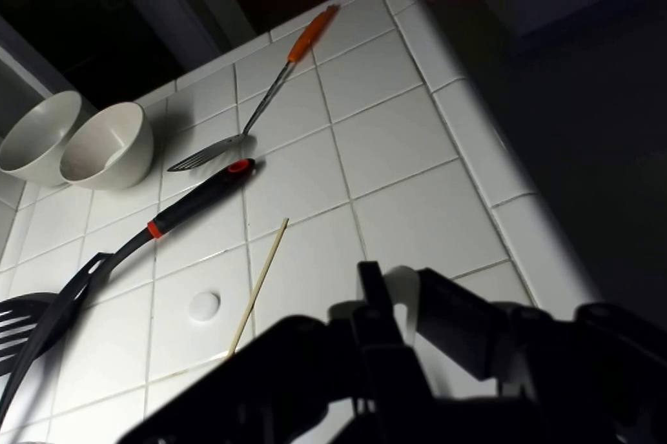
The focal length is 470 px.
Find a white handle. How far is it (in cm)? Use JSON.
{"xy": [402, 282], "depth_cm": 14.8}
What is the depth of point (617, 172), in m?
1.314
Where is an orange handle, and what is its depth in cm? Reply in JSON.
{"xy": [309, 37], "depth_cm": 60.8}
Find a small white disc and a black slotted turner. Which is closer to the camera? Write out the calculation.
Small white disc: pixel (204, 306), depth ≈ 44.5 cm
Black slotted turner: pixel (7, 335), depth ≈ 49.7 cm
Depths: 44.5 < 49.7
Closer to the camera: small white disc
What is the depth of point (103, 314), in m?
0.499
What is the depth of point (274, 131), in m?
0.545
